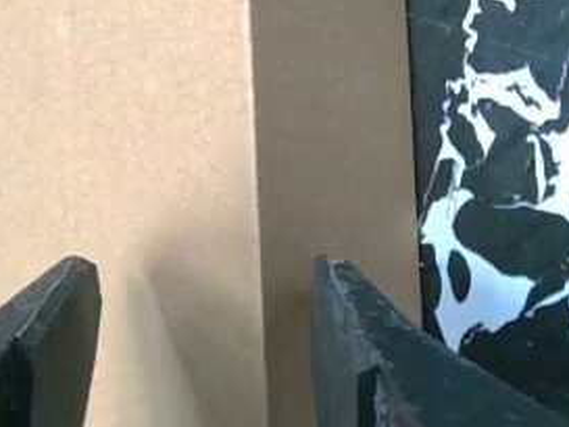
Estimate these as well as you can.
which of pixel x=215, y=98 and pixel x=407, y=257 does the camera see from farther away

pixel x=407, y=257

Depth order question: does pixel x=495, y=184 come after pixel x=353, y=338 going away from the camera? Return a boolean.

True

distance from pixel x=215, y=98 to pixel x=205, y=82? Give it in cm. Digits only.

0.4

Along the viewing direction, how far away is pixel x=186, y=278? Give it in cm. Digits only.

15.4

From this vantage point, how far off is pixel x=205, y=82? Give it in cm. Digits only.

15.2

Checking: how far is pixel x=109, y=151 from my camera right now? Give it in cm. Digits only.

16.7

